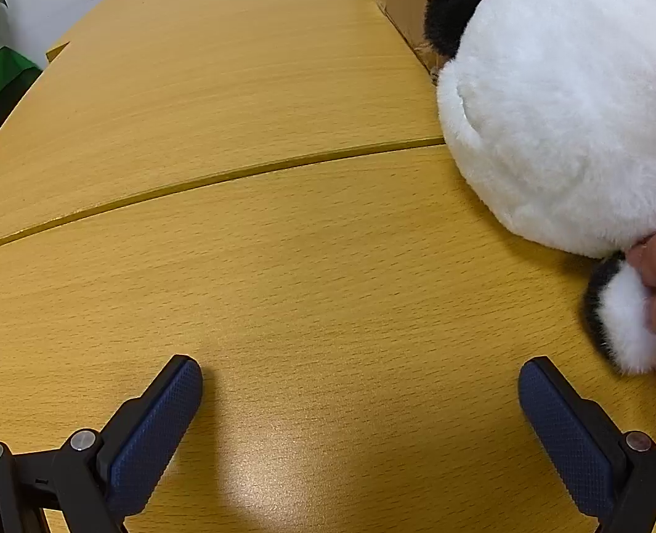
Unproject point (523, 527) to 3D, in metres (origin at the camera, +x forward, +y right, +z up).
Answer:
(0.087, 0.059, -0.084)

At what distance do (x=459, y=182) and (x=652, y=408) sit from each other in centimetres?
13.5

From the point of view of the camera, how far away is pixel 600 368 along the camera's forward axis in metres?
0.112

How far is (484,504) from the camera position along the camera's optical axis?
0.307 ft

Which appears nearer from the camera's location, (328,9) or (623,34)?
(623,34)

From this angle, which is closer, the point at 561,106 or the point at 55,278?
the point at 561,106

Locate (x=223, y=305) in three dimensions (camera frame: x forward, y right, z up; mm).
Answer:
(141, -40, -15)

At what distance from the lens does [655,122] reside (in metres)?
0.071

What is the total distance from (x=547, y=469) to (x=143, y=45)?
449 millimetres

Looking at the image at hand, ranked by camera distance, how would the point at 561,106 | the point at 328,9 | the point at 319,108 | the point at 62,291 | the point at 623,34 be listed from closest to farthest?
the point at 623,34, the point at 561,106, the point at 62,291, the point at 319,108, the point at 328,9

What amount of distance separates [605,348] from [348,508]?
0.105 metres

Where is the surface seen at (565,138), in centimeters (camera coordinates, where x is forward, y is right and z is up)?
(9.7, 7.4, 4.0)

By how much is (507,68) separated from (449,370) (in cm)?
10.6

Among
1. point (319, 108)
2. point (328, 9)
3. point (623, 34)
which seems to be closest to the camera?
point (623, 34)

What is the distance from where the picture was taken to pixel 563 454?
0.239 ft

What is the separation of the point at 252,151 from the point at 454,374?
0.475 ft

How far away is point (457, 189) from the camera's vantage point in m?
0.166

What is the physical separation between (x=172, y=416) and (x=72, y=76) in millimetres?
387

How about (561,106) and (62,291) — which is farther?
(62,291)

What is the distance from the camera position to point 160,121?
0.217 meters

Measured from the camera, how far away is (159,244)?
0.160 meters

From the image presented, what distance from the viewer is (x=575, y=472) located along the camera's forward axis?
6.5 cm

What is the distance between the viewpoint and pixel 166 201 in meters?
0.175
